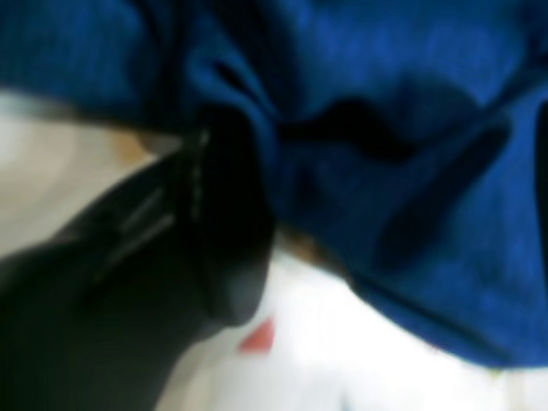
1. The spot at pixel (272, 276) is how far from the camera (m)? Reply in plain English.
Measured from the camera, the spot at pixel (272, 276) is 0.115 m away.
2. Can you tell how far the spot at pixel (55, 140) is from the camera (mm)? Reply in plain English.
The z-distance from the camera to the spot at pixel (55, 140) is 102 mm.
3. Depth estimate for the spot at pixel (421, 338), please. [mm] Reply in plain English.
The range from the camera to the spot at pixel (421, 338) is 124 mm.
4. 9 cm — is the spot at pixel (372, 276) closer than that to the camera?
No.
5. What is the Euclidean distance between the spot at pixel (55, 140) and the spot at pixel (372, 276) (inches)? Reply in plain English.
Taking depth into account, the spot at pixel (55, 140) and the spot at pixel (372, 276) are 2.5 in apart.
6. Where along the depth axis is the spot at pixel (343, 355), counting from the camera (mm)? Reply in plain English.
In camera coordinates, the spot at pixel (343, 355) has a depth of 121 mm.
